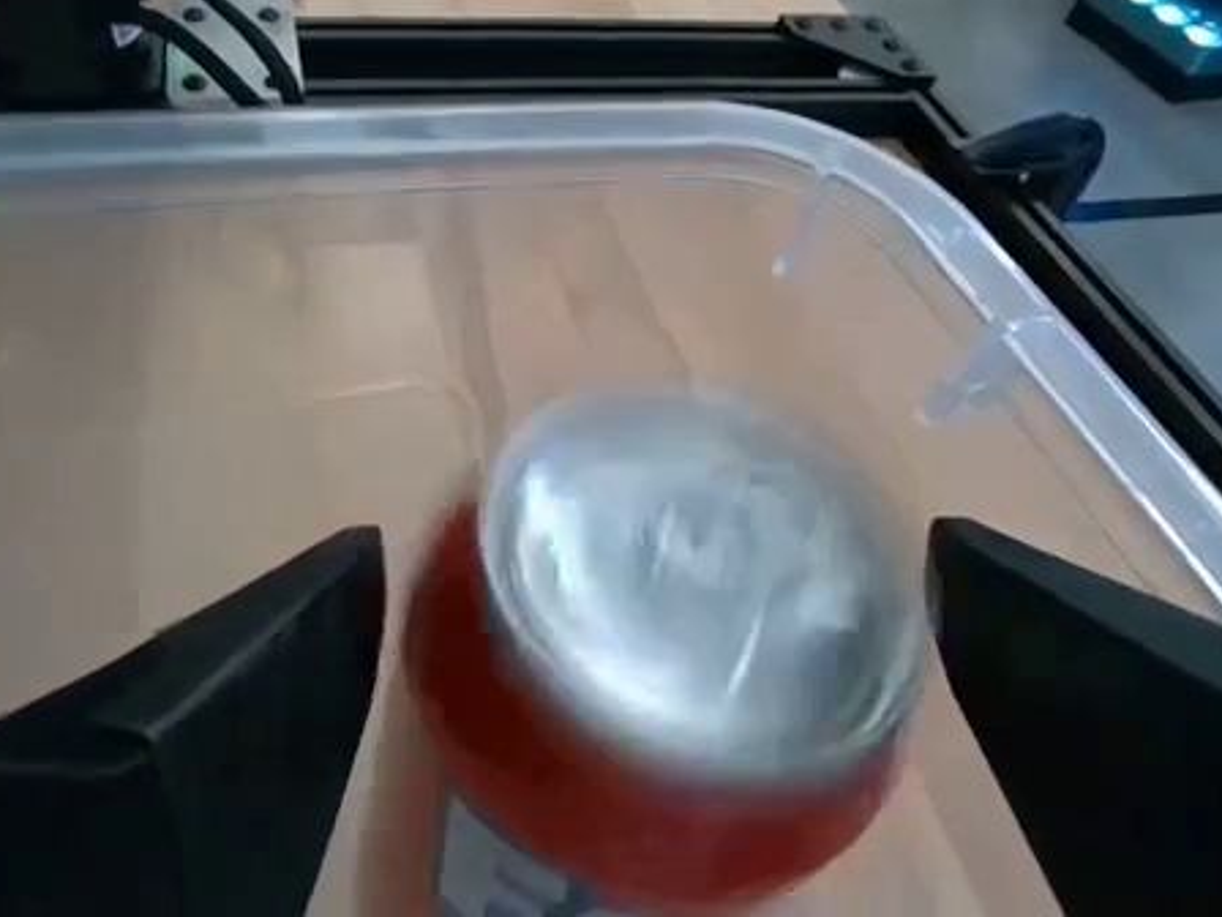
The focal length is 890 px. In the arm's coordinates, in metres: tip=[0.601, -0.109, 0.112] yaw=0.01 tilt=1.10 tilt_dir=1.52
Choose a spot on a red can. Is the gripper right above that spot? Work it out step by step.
Red can: pixel (656, 659)
Going straight down, the gripper lands at: (657, 575)
Gap right in the picture ≈ -0.004 m
Gap up in the picture ≈ -0.019 m
Picture right, in the arm's axes = (cos(yaw), sin(yaw)) = (cos(0.01), sin(0.01)) = (1.000, 0.010)
Picture up, in the arm's axes = (-sin(yaw), cos(yaw)) = (-0.010, 1.000)
Move = gap right * picture right + gap up * picture up = -0.004 * (1.000, 0.010) + (-0.019) * (-0.010, 1.000) = (-0.004, -0.019) m
Target = tip + move = (0.601, -0.109) + (-0.004, -0.019) = (0.597, -0.128) m
Distance to move = sqrt((-0.004)^2 + (-0.019)^2) = 0.019 m
Lined up (within 0.02 m)? 0.019 < 0.02, so yes
